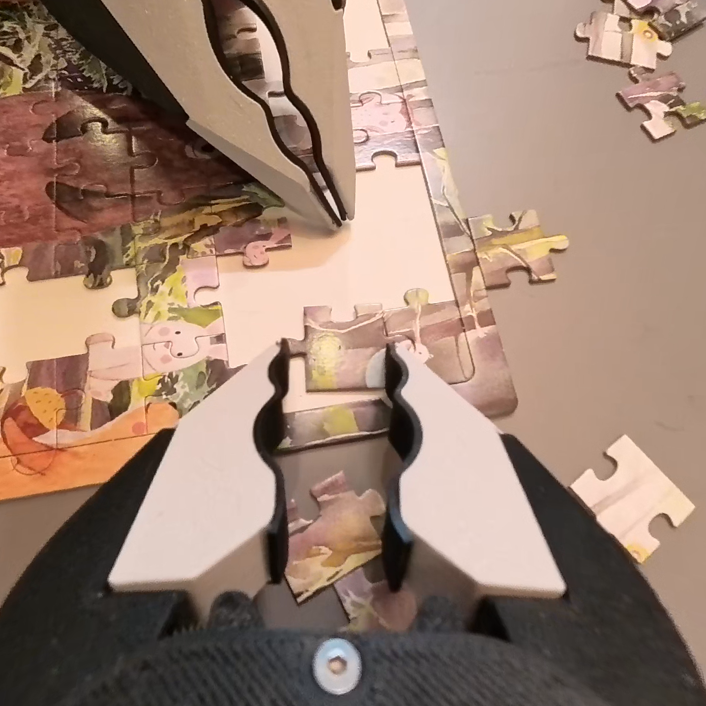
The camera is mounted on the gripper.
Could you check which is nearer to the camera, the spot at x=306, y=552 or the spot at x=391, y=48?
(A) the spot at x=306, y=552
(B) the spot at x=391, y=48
(A)
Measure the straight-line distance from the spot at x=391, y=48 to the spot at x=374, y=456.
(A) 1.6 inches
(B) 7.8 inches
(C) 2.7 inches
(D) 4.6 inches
(B)
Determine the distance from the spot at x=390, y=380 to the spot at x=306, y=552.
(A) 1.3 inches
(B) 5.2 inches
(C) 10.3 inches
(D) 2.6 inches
(D)
